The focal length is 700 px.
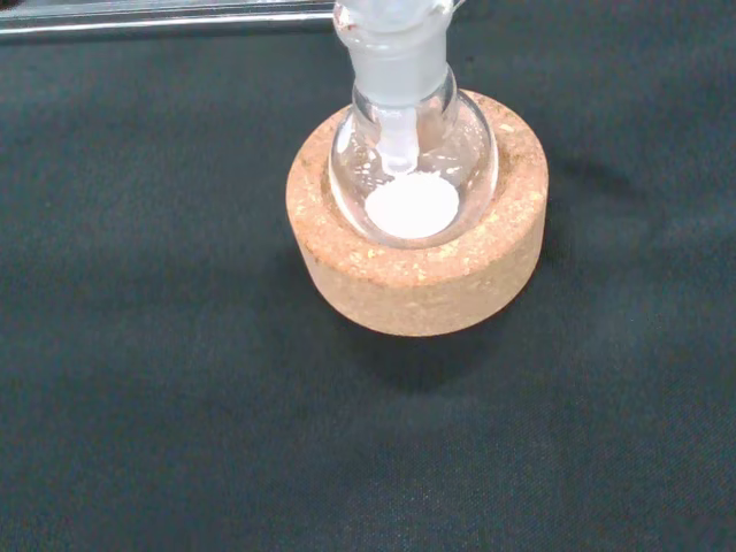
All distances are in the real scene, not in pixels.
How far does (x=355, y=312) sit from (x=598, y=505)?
0.271ft

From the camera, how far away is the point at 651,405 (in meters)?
0.189

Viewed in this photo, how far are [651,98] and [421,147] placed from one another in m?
0.111

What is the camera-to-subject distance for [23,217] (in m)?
0.256

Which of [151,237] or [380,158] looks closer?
[380,158]

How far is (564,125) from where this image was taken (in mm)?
248

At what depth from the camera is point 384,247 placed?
19.3 centimetres

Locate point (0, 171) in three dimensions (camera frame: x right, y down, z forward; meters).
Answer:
(-0.141, -0.040, 0.271)

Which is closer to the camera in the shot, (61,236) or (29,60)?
(61,236)

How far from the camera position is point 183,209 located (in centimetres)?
24.9

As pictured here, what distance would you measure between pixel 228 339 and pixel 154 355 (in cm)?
2.3

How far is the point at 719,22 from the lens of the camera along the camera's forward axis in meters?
0.267

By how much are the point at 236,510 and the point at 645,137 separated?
177 mm

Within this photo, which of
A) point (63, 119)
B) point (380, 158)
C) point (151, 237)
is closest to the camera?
point (380, 158)

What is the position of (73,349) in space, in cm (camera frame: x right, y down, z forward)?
(-9.3, 2.3, 22.2)

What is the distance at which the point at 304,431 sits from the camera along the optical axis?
0.646 feet

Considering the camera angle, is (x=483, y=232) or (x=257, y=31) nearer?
(x=483, y=232)

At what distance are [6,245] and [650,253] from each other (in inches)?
8.50

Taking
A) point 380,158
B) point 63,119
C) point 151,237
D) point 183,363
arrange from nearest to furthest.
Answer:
point 380,158, point 183,363, point 151,237, point 63,119

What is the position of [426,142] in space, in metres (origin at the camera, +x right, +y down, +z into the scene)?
(0.014, -0.036, 0.185)

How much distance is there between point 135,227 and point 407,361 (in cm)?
11.1

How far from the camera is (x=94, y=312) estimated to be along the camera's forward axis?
0.229 meters

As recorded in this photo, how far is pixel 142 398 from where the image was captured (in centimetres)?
20.9
